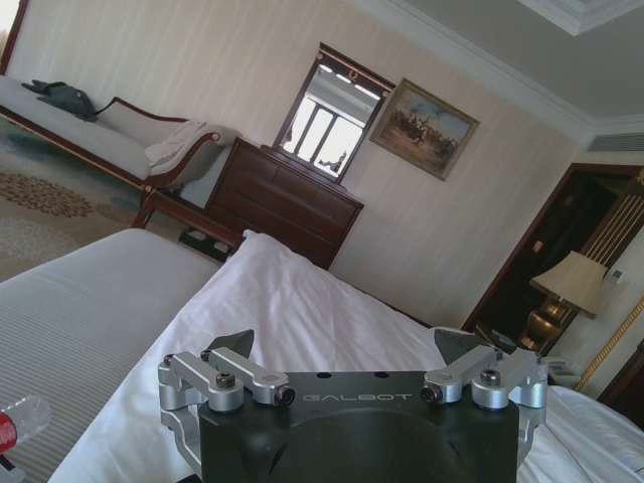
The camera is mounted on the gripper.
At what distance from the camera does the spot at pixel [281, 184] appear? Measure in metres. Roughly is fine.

3.2

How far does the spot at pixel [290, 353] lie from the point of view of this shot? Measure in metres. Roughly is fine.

1.0

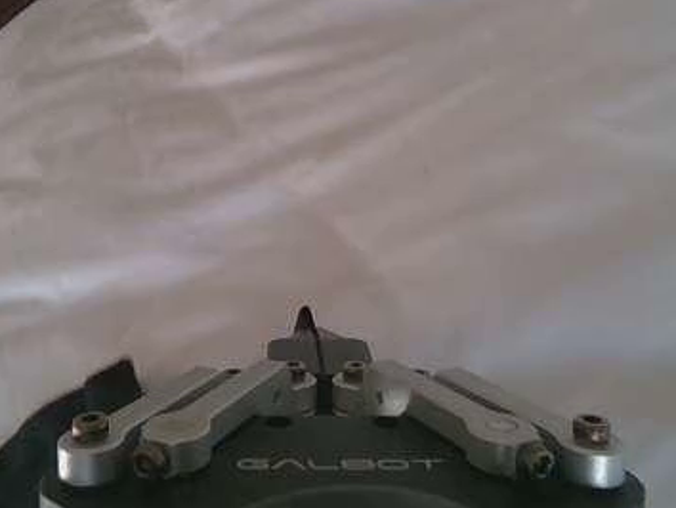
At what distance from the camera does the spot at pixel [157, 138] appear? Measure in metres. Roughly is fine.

0.6

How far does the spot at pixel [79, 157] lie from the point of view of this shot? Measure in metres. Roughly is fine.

0.6

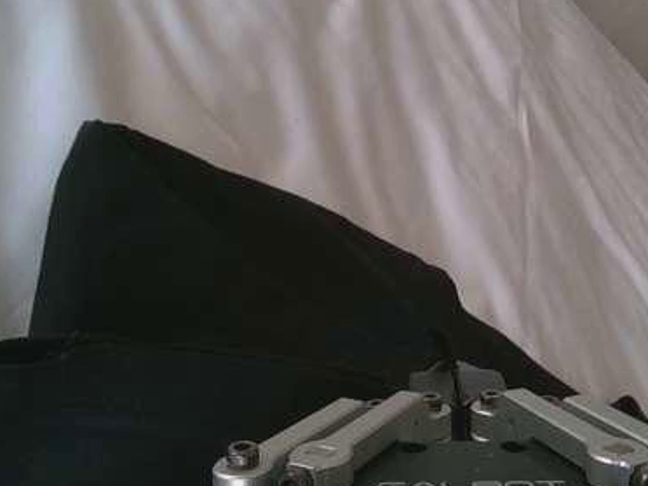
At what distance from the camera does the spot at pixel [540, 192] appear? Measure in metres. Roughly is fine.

0.5

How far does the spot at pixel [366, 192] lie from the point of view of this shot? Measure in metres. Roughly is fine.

0.4

